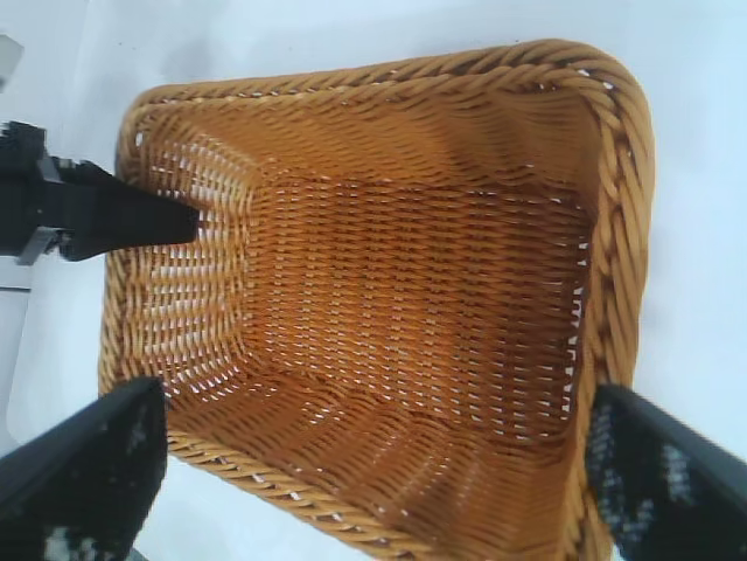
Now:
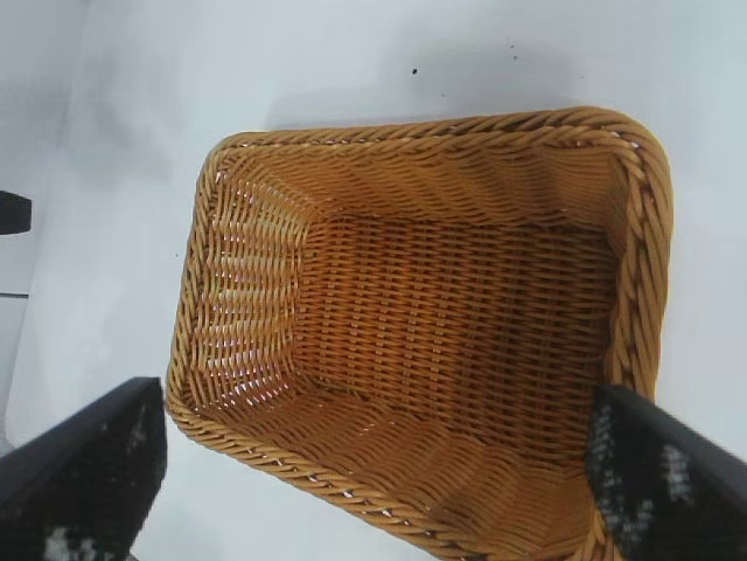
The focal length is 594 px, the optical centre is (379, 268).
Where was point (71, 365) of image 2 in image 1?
[73, 358]
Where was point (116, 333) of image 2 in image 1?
hidden
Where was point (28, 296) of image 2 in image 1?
[31, 290]
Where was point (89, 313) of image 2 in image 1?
[91, 306]
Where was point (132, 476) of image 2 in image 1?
on the gripper
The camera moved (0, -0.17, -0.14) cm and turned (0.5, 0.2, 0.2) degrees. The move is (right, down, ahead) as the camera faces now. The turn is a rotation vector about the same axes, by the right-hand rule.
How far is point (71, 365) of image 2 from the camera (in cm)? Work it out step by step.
Same point in image 1: (73, 358)
Lens distortion: small
Corrected for the turn = (73, 358) rotated by (-0.5, -0.2, -0.2) degrees = (70, 365)
Shift in x = 70 - 71 = -1 px, too small to triangulate
Estimated depth ~ 61.4 cm
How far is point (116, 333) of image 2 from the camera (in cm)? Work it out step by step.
Same point in image 1: hidden, so can't triangulate
Estimated depth ~ 57.6 cm
